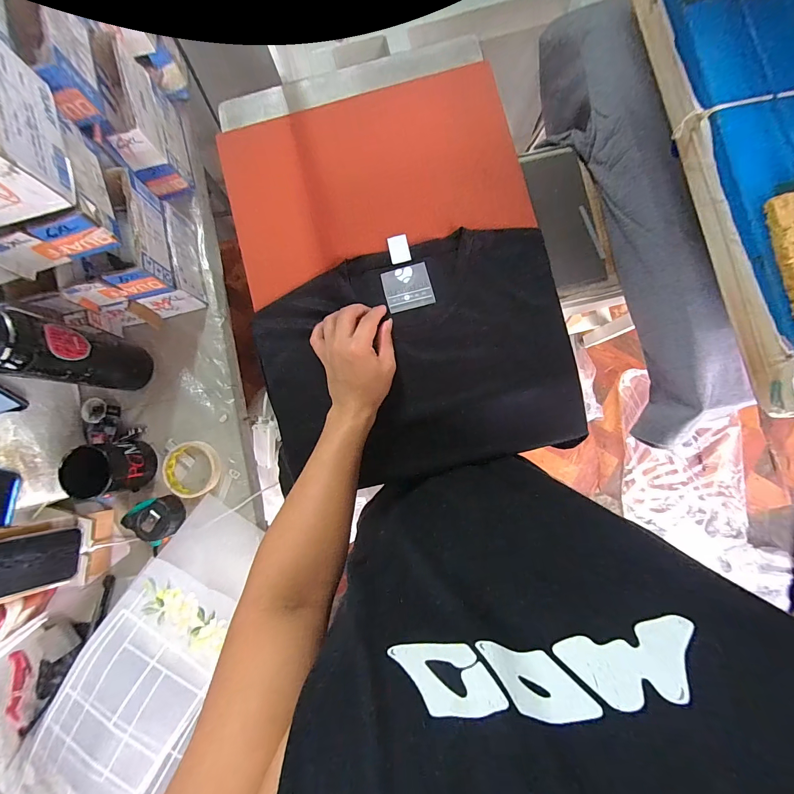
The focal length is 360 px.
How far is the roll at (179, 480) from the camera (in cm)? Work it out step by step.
Endpoints: (161, 469), (222, 469)
Real span ≈ 10.5 cm
Span in the image = 222 - 161 = 61 px
Distance = focal length · real span / span in the image = 360 · 10.5 / 61 = 62.0 cm
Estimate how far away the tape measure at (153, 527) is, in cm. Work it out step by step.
Endpoints: (176, 495), (137, 538)
Real span ≈ 9.6 cm
Span in the image = √((176 - 137)² + (538 - 495)²) = 58 px
Distance = focal length · real span / span in the image = 360 · 9.6 / 58 = 59.6 cm
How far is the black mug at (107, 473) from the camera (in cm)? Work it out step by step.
Endpoints: (57, 476), (157, 460)
Real span ≈ 16.5 cm
Span in the image = √((157 - 57)² + (476 - 460)²) = 101 px
Distance = focal length · real span / span in the image = 360 · 16.5 / 101 = 58.8 cm
